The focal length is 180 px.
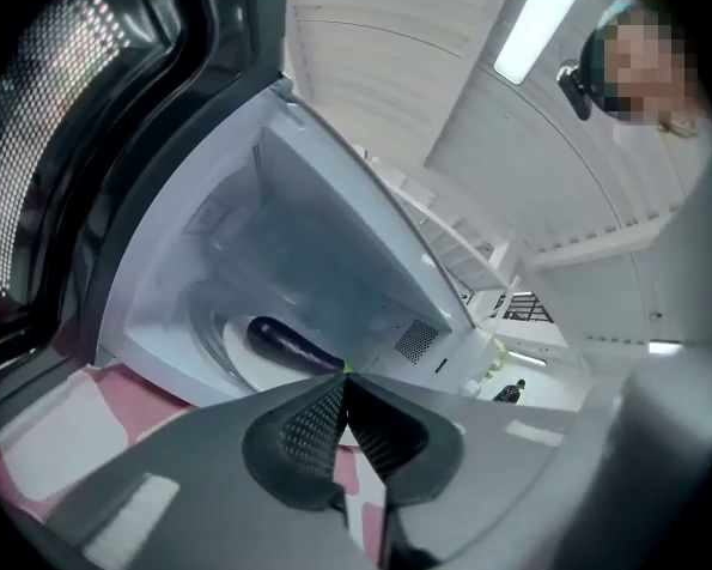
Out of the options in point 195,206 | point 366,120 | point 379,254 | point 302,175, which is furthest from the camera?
point 366,120

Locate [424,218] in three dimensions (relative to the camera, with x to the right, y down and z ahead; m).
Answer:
(0.564, -0.548, 1.403)

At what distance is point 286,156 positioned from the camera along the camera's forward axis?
0.346 ft

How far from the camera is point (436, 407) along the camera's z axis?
5.7 cm

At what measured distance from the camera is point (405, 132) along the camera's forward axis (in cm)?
180.8

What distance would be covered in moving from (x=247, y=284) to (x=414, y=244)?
0.315 metres

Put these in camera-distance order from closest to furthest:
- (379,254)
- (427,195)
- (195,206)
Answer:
(195,206)
(379,254)
(427,195)

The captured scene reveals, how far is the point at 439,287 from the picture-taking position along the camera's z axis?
180 mm

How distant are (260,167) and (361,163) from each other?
9.9cm

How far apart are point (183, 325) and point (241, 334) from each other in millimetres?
59

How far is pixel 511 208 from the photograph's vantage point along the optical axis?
165.9 cm

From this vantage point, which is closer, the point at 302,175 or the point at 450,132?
the point at 302,175

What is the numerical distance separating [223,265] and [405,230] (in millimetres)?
325

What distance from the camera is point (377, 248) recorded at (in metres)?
0.152

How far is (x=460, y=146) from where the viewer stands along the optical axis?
149.8cm

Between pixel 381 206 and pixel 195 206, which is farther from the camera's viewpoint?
pixel 381 206

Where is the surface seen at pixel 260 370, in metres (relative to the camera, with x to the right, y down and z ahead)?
(-0.088, 0.079, 0.145)

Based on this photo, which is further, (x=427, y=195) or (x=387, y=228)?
(x=427, y=195)

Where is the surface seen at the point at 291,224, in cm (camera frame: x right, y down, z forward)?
(-12.6, -11.9, 33.3)

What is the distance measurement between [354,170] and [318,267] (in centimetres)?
28.2

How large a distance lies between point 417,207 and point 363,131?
153.4 cm

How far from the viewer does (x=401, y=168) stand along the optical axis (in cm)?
193.8

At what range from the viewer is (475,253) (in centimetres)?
131.6
